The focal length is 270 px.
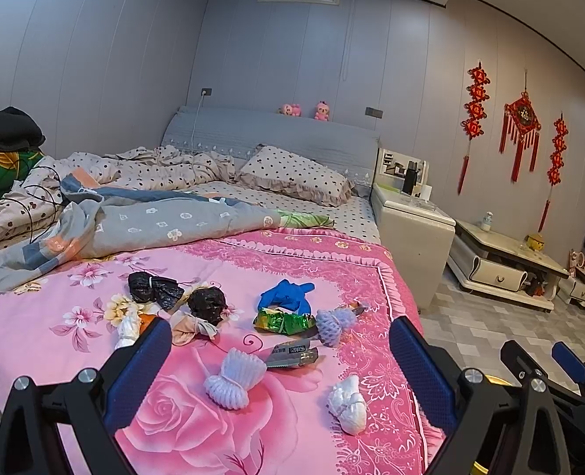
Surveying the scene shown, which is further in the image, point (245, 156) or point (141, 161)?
point (245, 156)

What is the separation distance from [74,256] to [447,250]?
163.0 cm

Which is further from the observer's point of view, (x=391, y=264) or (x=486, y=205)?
(x=486, y=205)

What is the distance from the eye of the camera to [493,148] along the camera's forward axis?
202.2 centimetres

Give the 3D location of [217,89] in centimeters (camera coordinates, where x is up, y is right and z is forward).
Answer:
(154.7, -76.8, 243.8)

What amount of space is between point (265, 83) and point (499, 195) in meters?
2.620

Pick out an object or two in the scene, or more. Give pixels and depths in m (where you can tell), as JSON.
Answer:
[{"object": "grey quilt", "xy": [140, 228], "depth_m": 0.722}, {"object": "purple foam net", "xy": [333, 322]}, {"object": "green wrapper", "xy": [281, 321], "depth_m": 0.460}, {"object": "pink bedspread", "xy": [201, 431], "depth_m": 0.236}, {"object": "white foam net", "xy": [232, 379]}, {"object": "blue glove", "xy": [286, 296], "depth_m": 0.542}]

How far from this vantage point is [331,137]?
2150mm

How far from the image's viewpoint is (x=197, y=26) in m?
2.145

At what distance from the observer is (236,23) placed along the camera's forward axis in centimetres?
215.6

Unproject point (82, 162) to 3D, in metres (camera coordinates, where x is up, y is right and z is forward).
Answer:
(0.449, -1.218, 1.181)

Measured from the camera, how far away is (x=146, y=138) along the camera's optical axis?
6.928 feet

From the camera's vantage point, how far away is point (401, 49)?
1.951m

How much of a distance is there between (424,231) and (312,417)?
1.278 meters

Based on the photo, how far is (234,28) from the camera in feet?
7.155

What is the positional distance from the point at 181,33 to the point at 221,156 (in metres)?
1.552

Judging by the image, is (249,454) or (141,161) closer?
(249,454)

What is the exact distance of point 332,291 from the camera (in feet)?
2.038
